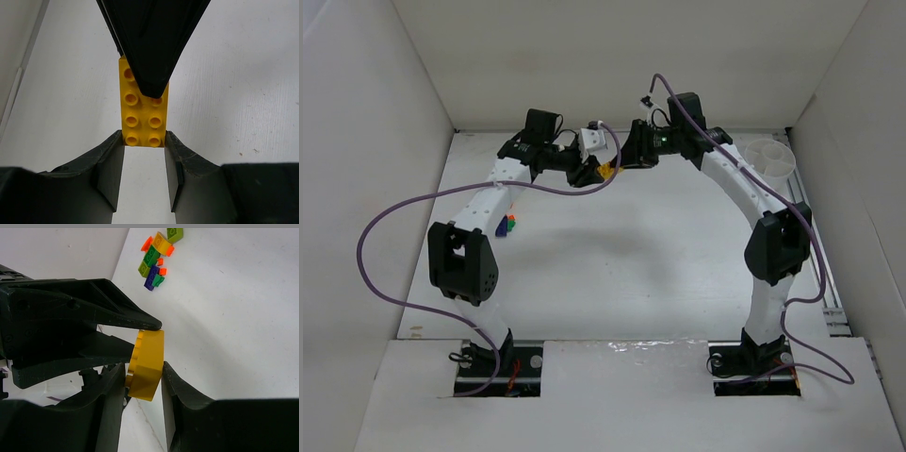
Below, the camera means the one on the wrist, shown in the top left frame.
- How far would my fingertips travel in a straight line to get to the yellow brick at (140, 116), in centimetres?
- about 2.6 centimetres
